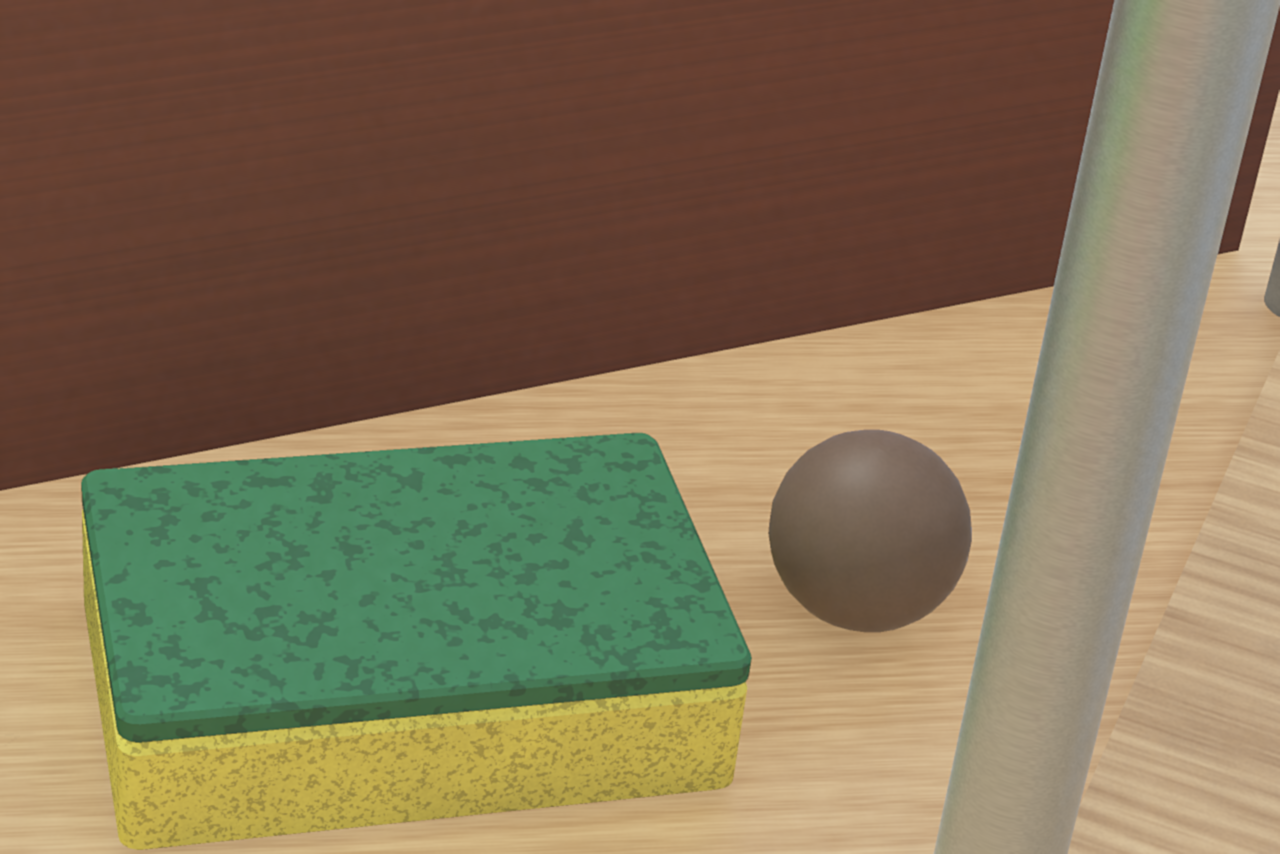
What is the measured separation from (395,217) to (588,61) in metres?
0.051

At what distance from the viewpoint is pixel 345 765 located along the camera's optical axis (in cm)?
47.9

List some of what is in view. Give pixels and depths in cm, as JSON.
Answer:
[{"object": "sponge", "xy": [403, 637], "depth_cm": 48.6}]

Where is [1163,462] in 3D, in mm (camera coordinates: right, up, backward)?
(67, -5, -357)

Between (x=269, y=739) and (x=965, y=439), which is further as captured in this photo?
(x=965, y=439)

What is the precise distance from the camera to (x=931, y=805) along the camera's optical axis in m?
0.510

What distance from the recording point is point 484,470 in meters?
0.529

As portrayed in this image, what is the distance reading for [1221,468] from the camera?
610mm

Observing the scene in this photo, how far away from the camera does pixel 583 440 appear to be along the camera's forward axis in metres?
0.540

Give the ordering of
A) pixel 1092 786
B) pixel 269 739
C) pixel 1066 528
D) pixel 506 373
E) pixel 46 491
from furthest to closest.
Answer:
1. pixel 506 373
2. pixel 46 491
3. pixel 1092 786
4. pixel 269 739
5. pixel 1066 528

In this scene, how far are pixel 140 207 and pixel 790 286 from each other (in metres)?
0.159

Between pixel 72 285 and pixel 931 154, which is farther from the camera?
pixel 931 154

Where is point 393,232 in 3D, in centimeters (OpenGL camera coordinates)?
(-5.1, 4.0, -56.9)

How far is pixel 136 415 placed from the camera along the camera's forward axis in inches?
22.28

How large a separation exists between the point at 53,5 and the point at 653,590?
153 mm

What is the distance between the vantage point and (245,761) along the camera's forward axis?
1.550ft

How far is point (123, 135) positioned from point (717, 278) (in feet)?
0.484

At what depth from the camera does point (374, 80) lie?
1.793 feet
